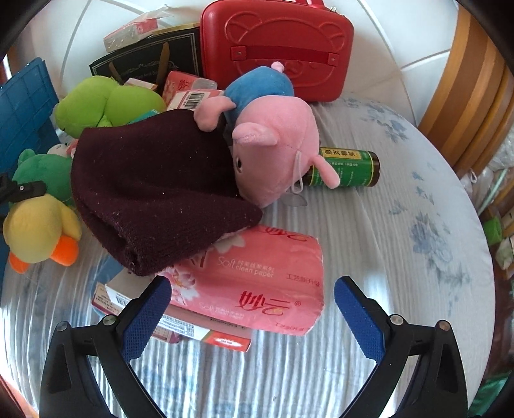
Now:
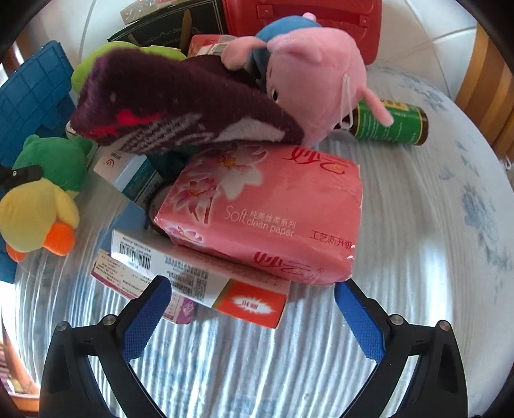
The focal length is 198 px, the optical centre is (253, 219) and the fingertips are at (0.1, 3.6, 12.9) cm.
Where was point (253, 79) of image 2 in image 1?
[221, 136]
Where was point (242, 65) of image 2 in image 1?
[213, 129]
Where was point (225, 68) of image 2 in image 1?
[197, 128]
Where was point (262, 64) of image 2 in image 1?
[230, 121]
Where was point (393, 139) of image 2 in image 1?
[345, 185]
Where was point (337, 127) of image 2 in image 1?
[289, 190]
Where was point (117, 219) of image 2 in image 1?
[105, 263]
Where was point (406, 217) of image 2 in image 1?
[352, 255]
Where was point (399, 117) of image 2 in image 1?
[351, 167]
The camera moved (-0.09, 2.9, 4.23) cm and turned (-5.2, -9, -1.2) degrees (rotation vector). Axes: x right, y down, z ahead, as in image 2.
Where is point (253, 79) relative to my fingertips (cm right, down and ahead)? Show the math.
In image 1: (221, 136)
Lens distortion: too large to triangulate
Depth ≈ 16.1 cm
Right of the camera ≈ 0.0 cm
Down from the camera ≈ -13.9 cm
Offset = (right, down, depth) - fingertips = (0.0, -13.9, 16.1) - (0.1, 3.6, 12.9) = (-0.1, -17.5, 3.2) cm
Is that point where the fingertips would close? no
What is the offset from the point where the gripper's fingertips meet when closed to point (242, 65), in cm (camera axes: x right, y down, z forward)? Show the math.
In image 1: (213, 129)
Lens distortion: too large to triangulate
Depth ≈ 14.1 cm
Right of the camera ≈ -1.0 cm
Down from the camera ≈ -14.2 cm
Offset = (right, down, depth) - fingertips = (-1.0, -14.2, 14.1) - (0.1, 3.6, 12.9) = (-1.1, -17.8, 1.2) cm
Is that point where the fingertips would close? no
